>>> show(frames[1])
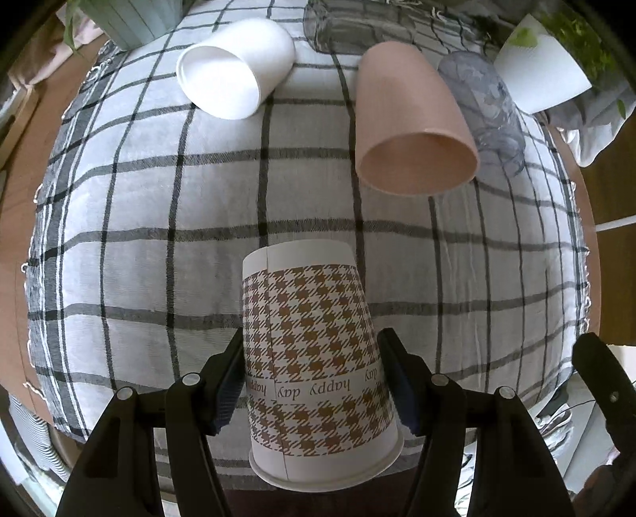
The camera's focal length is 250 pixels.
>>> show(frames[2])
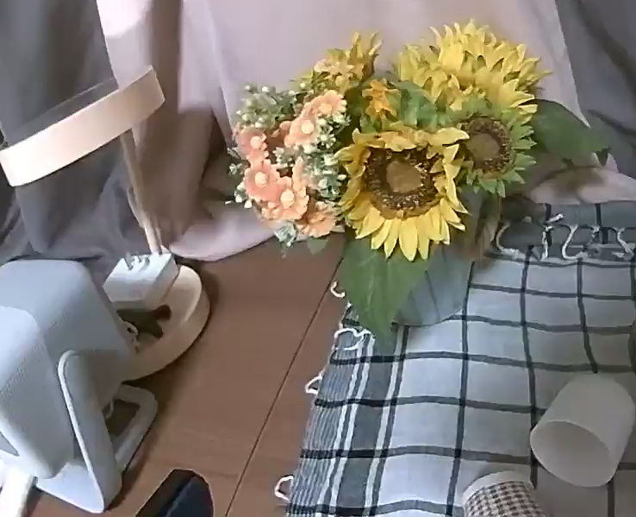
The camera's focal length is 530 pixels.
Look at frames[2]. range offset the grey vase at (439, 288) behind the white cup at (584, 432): 17.9 centimetres
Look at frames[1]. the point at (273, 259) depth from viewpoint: 8.9 centimetres
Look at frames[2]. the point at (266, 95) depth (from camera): 36.2 centimetres
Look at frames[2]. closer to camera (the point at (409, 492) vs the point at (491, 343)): the point at (409, 492)
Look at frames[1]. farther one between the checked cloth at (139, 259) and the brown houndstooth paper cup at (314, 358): the checked cloth
